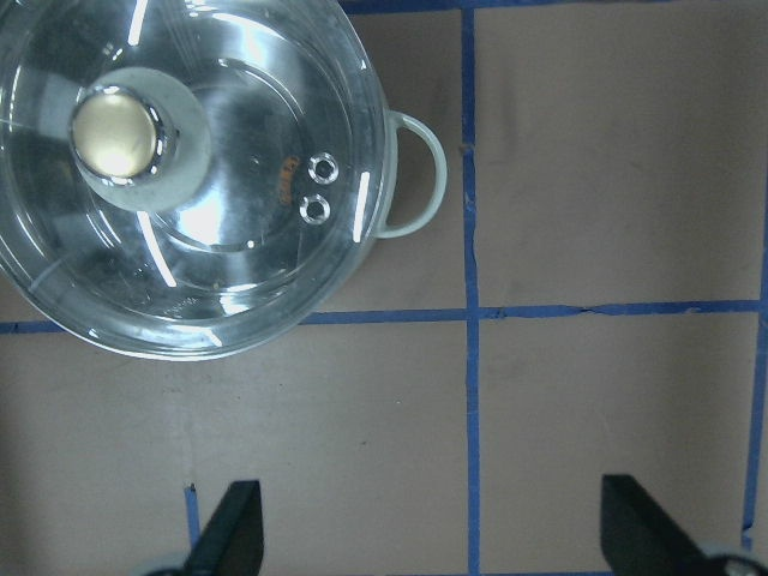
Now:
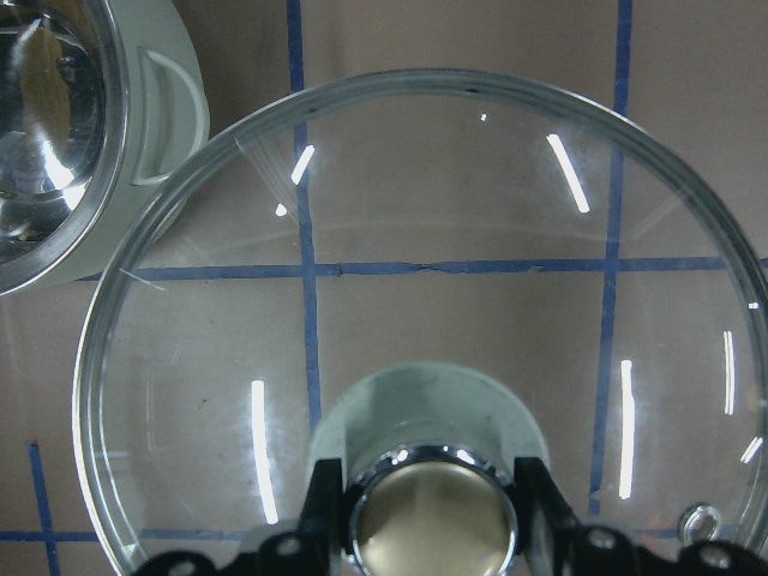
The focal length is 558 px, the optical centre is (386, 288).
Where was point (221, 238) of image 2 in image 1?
[392, 284]
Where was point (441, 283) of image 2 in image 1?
[601, 325]
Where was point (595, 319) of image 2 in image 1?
[749, 358]
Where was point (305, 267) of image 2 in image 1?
[469, 310]
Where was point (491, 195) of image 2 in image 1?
[652, 240]
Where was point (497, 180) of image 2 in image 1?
[659, 226]
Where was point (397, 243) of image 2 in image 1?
[560, 286]
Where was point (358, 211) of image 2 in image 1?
[523, 257]
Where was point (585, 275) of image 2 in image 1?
[740, 315]
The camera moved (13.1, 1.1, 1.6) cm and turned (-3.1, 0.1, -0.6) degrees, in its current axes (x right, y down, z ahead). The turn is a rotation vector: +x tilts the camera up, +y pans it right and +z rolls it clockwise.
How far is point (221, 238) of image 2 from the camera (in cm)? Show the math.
Match in image 1: (392, 284)
Lens distortion: small
With the camera's turn undone = (392, 284) rotated by (3.1, -0.1, 0.6) degrees = (391, 254)
Shift in x = 391 - 221 = 170 px
Pixels from centre = 391 - 386 = 5 px
Depth = (focal length * move right - pixels from centre * move ahead) / shift = (558 * 13.1 - 5 * 1.6) / 170 = (7309.8 - 8) / 170 = 7301.8 / 170 = 43.0 cm
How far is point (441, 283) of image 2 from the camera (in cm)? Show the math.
Match in image 1: (601, 325)
Lens distortion: small
With the camera's turn undone = (601, 325) rotated by (3.1, -0.1, 0.6) degrees = (599, 297)
Shift in x = 599 - 441 = 158 px
Pixels from centre = 599 - 386 = 213 px
Depth = (focal length * move right - pixels from centre * move ahead) / shift = (558 * 13.1 - 213 * 1.6) / 158 = (7309.8 - 340.8) / 158 = 6969 / 158 = 44.1 cm
